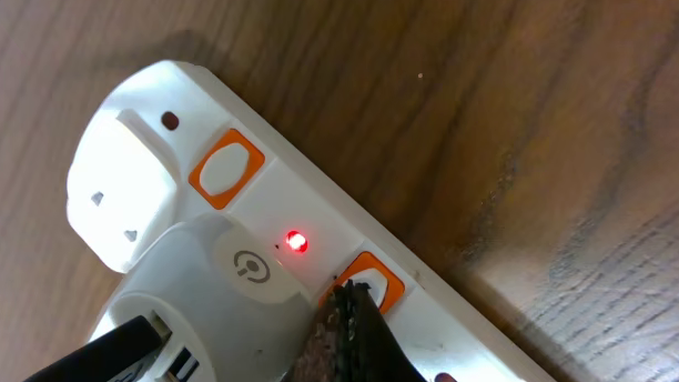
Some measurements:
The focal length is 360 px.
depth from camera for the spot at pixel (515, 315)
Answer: 4.3 inches
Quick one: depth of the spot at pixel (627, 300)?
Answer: 3.9 inches
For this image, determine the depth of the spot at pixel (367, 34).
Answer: 4.4 inches
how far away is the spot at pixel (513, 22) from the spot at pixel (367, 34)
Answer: 1.6 inches
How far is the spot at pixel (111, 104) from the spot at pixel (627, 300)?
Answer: 6.4 inches
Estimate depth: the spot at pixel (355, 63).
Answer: 4.5 inches
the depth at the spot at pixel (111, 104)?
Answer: 4.5 inches
